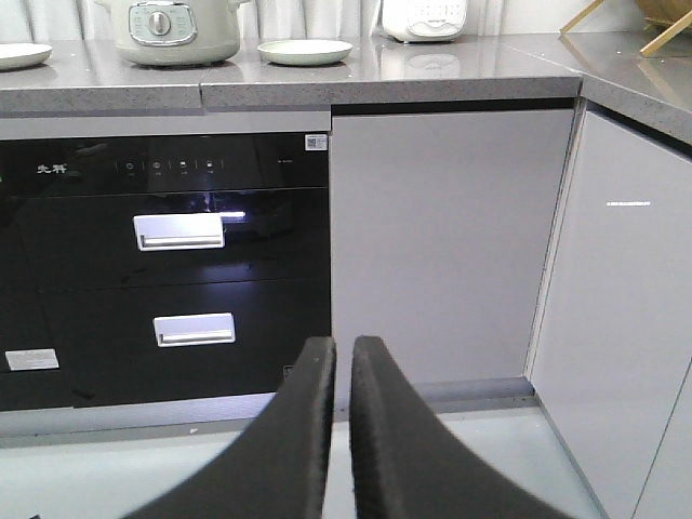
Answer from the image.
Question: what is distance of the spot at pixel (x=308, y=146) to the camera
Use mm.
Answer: 1002 mm

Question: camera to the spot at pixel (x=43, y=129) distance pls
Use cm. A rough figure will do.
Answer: 94 cm

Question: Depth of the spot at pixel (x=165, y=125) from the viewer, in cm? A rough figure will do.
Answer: 96 cm

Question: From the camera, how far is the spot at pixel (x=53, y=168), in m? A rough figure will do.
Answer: 0.98 m

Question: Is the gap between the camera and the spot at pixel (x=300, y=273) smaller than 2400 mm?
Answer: yes

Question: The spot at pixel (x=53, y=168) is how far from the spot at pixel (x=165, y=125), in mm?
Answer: 220 mm

